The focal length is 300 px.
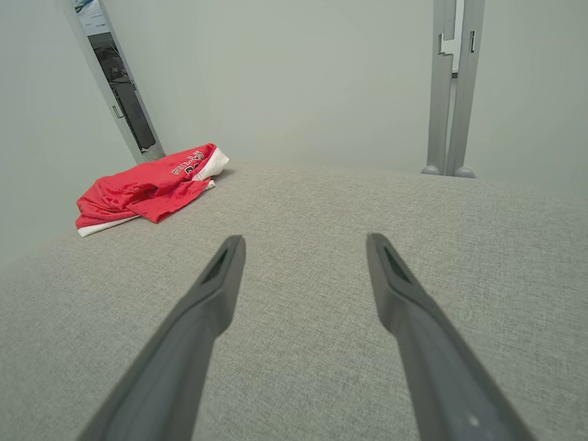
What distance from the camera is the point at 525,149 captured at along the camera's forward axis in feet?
1.875

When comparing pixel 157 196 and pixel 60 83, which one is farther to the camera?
pixel 60 83

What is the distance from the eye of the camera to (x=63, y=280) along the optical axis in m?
0.338

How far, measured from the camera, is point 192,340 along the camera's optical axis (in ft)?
0.223

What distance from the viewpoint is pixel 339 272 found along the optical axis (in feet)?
0.839

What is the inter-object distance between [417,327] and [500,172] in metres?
0.688

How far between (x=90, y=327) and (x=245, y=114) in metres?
0.734

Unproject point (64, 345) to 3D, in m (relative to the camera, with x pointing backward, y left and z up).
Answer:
(-0.261, 0.204, -0.111)

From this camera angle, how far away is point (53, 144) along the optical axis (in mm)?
752

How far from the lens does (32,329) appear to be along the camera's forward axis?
28.8 centimetres

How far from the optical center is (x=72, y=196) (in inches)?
31.79

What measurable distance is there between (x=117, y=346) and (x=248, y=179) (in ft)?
0.945

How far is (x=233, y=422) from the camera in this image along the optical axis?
17.9 cm

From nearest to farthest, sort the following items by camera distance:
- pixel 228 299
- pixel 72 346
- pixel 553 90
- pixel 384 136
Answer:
pixel 228 299, pixel 72 346, pixel 553 90, pixel 384 136

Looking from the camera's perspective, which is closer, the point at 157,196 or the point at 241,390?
the point at 241,390

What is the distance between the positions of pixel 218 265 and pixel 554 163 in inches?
27.81

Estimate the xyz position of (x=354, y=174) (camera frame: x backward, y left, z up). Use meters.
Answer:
(-0.439, -0.088, 0.067)

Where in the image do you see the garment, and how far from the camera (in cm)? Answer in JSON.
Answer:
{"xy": [147, 187], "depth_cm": 43.6}
